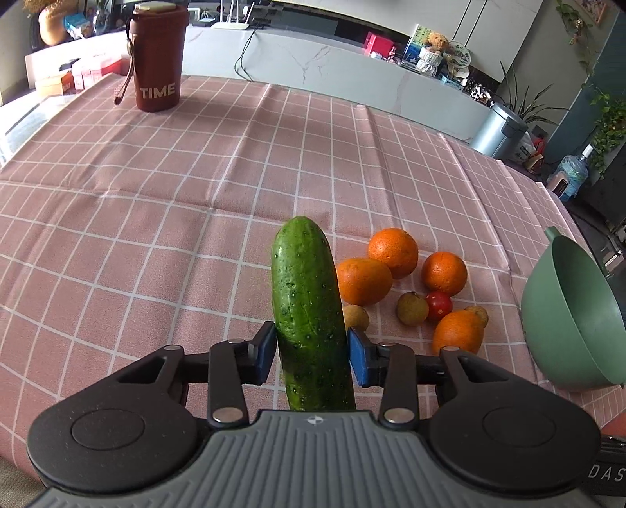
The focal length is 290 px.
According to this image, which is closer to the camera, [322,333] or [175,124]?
[322,333]

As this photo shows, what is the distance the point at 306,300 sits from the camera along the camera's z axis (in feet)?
0.417

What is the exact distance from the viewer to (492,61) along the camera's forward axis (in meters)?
1.373

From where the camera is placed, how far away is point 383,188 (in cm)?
33.9

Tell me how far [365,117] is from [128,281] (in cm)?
43.8

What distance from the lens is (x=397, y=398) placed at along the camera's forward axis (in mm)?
67

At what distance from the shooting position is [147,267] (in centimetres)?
20.6

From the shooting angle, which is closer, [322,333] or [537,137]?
[322,333]

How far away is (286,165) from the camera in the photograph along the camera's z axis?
0.322 m

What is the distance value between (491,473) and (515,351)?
28.1 centimetres

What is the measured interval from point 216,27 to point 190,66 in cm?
27.9

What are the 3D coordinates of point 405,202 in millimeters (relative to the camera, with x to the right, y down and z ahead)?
(110, -71, 337)

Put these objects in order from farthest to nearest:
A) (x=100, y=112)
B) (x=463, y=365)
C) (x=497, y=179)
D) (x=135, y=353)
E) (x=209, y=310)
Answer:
(x=497, y=179) → (x=100, y=112) → (x=209, y=310) → (x=135, y=353) → (x=463, y=365)

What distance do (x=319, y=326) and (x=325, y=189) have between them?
0.707 feet

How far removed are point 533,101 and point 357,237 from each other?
2.276m

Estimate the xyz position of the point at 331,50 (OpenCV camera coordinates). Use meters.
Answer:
(0.093, -1.139, 1.281)

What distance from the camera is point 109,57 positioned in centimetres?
108.0

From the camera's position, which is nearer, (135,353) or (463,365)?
(463,365)

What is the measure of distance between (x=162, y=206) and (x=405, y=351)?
24.3 cm

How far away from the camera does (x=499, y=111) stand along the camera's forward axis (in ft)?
4.042

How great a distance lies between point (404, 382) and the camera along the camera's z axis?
0.244 feet

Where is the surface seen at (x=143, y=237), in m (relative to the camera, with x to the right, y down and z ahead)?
(-0.148, -0.021, 0.221)

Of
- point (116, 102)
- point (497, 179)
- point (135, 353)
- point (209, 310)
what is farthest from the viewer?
point (497, 179)
